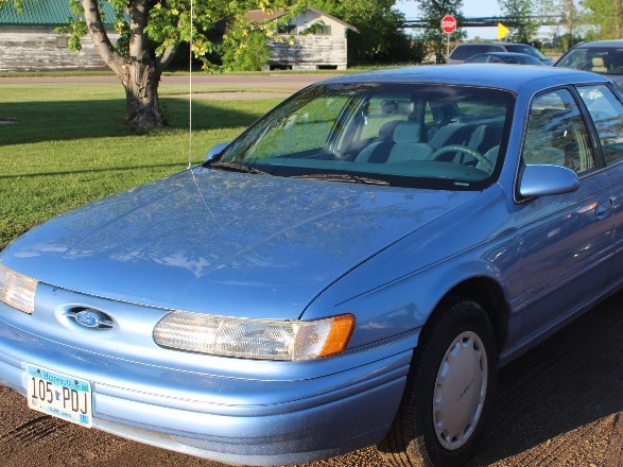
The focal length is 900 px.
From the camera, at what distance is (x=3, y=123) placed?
17.8m

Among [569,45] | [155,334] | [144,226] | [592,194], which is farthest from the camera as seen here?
[569,45]

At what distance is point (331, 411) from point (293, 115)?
2.50 meters

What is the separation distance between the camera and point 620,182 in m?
5.06

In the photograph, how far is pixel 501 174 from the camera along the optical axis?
163 inches

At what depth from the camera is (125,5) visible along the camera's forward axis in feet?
50.8

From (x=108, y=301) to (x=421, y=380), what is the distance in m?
1.17

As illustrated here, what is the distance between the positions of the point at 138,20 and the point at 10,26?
3228cm

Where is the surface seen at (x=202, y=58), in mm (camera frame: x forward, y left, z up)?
(16222, 1955, 3125)

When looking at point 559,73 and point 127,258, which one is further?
point 559,73

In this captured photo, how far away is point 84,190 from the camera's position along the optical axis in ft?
32.4

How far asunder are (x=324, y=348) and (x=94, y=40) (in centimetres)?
1446

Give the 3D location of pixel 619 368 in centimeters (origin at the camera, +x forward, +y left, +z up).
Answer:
(488, -167, -74)

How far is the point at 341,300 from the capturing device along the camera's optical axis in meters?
3.11

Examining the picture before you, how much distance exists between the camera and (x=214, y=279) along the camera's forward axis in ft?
10.5

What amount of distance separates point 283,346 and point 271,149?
80.0 inches

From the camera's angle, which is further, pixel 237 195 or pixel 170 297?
pixel 237 195

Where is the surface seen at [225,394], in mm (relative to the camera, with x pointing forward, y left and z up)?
(3007, 284, -532)

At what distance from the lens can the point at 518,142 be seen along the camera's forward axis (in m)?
4.31

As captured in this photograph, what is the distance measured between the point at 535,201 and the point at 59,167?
28.8 ft

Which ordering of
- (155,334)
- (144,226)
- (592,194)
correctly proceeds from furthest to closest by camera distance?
(592,194)
(144,226)
(155,334)

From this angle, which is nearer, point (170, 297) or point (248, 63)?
point (170, 297)

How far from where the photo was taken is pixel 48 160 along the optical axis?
490 inches
